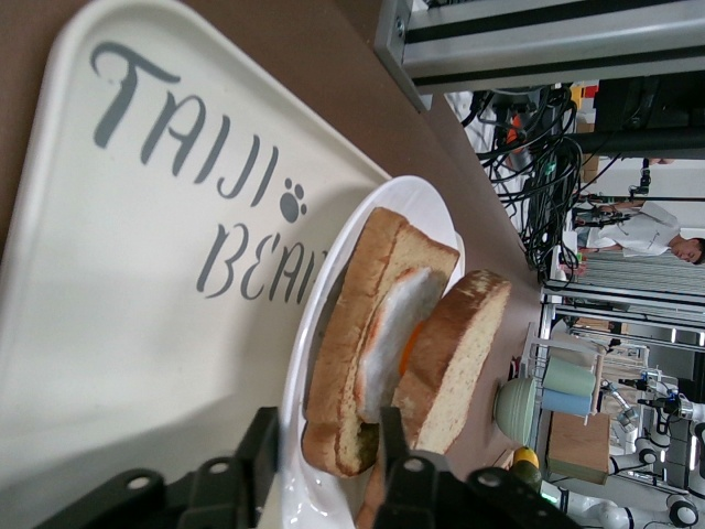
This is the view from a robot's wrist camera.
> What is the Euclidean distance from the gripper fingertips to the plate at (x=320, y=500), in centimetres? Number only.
7.6
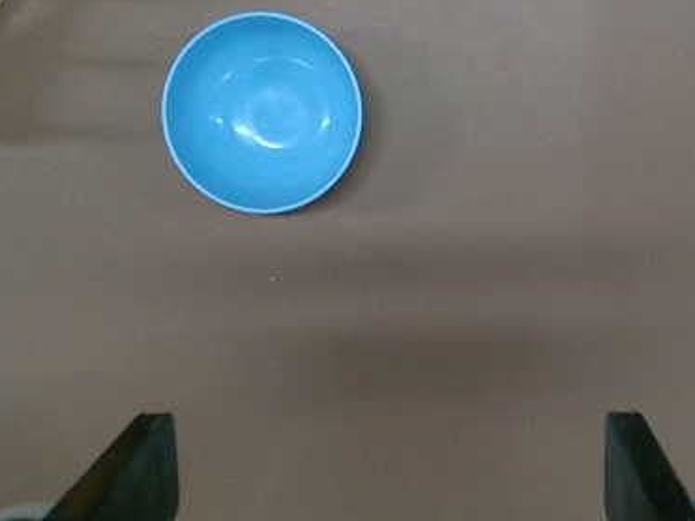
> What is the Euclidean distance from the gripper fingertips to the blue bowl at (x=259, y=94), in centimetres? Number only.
39.5
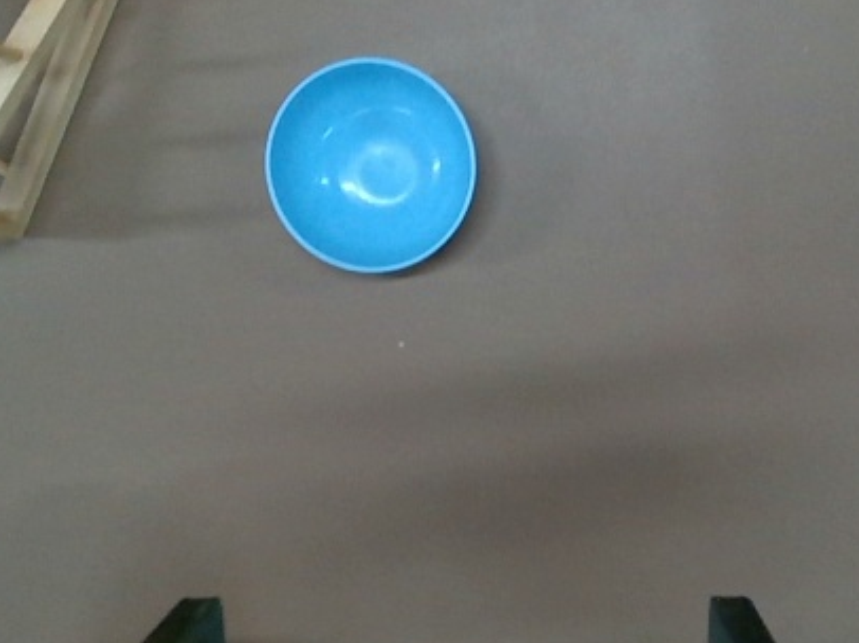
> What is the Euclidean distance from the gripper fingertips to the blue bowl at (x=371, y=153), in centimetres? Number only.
43.9
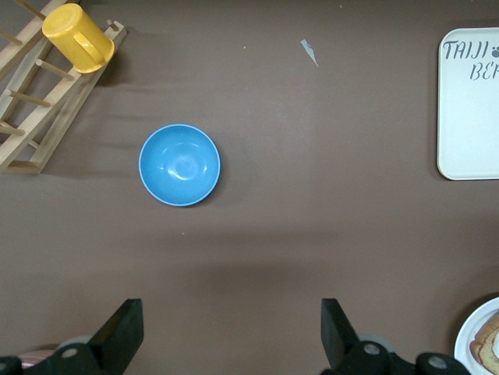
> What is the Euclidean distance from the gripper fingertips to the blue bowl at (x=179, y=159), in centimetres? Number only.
40.9
